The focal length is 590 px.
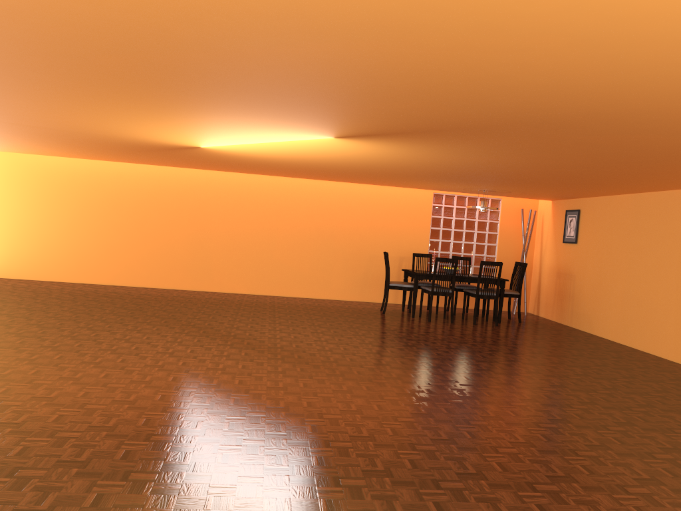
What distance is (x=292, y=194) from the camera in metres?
8.64

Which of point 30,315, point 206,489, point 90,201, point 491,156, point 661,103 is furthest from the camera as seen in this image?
point 90,201

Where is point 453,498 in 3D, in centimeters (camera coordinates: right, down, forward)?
(45, 97, 236)

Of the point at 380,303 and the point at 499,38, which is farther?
the point at 380,303

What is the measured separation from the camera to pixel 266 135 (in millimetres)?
4536

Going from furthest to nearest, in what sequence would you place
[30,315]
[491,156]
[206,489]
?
[30,315], [491,156], [206,489]

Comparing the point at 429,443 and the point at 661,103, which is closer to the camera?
the point at 661,103

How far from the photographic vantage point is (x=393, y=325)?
6.73m

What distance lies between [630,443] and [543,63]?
217 centimetres

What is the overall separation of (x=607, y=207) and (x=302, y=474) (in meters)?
6.03

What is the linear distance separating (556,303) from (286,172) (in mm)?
4179

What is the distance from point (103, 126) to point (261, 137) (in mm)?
1302

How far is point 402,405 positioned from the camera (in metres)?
3.59

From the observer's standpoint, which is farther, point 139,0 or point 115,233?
point 115,233

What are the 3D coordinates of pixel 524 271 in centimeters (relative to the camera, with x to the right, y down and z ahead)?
(245, 21, 785)

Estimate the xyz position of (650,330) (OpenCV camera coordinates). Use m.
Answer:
(3.27, 0.79, 6.24)

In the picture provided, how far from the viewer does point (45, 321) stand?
17.5 feet

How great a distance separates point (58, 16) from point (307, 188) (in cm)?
656

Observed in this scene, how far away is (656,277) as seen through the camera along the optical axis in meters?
6.19

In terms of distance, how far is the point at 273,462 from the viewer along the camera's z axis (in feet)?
8.44

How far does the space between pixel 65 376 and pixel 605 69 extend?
3.37 m

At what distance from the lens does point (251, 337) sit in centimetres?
535

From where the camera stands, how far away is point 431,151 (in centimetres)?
468
